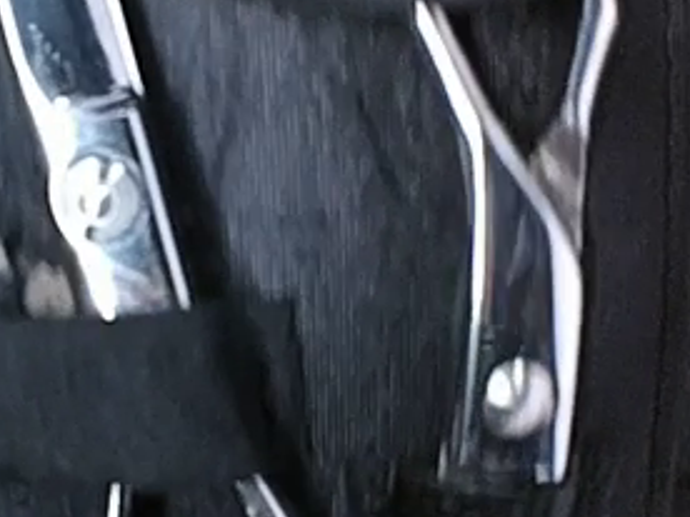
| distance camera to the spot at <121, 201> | 8.0cm. |
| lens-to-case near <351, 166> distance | 8.1cm. |
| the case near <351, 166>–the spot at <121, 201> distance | 2.3cm. |
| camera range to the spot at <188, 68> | 7.9cm. |
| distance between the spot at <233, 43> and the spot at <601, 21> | 3.5cm. |
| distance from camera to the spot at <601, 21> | 7.7cm. |
